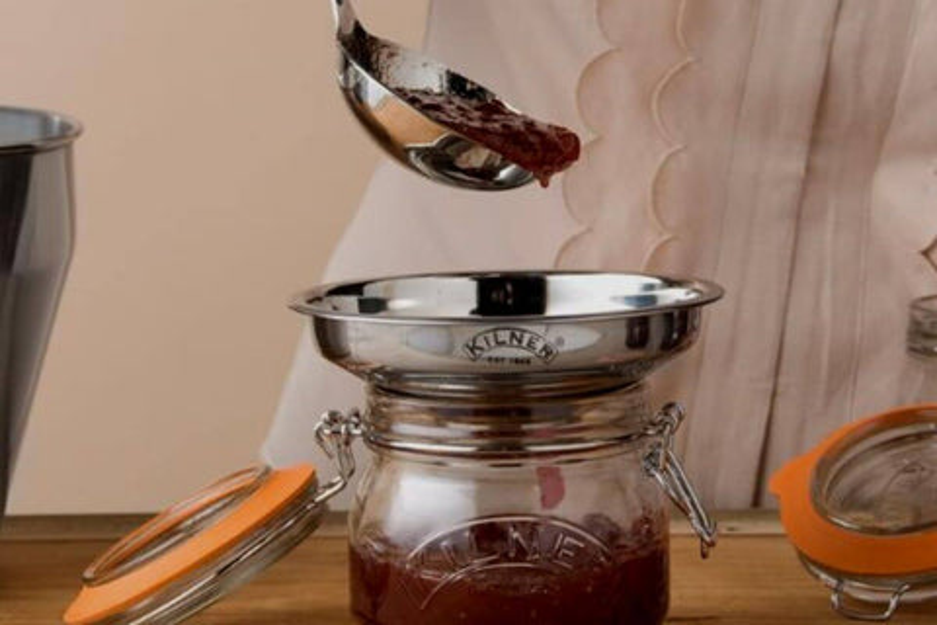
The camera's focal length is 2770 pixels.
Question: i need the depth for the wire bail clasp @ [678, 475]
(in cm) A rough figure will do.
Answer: About 89 centimetres

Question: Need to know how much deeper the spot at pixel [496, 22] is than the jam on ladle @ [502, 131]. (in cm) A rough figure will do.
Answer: About 21 centimetres

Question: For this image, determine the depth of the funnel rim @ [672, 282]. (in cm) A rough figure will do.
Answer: About 93 centimetres

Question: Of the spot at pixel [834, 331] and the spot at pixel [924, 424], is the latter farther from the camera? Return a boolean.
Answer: False

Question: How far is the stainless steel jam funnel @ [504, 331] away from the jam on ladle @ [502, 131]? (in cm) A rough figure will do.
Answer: About 16 centimetres

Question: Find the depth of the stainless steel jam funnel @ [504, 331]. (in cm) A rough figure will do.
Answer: About 83 centimetres

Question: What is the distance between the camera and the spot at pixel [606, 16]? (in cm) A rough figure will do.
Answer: About 115 centimetres

